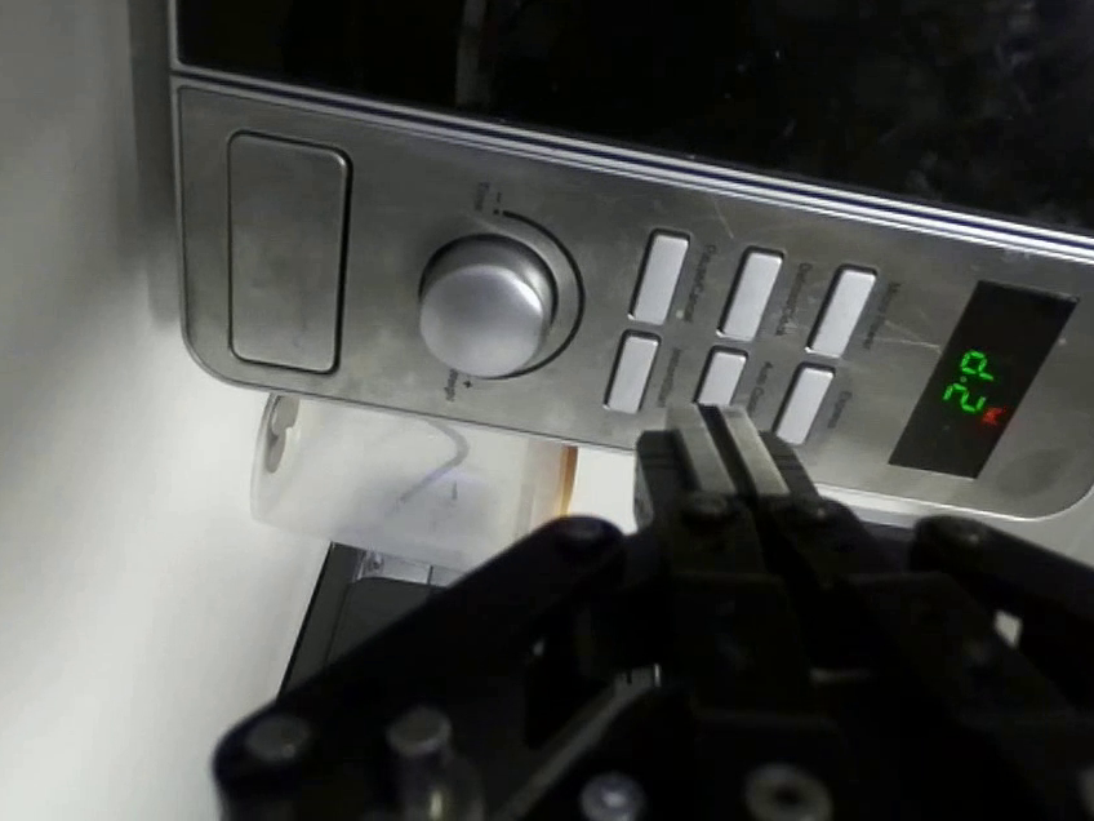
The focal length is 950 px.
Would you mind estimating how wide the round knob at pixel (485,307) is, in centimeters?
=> 3.0 centimeters
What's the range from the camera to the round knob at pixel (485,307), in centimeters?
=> 21.2 centimeters
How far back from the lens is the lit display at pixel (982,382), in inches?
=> 9.1 inches
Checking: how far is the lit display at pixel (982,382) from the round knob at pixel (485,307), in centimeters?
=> 12.2 centimeters
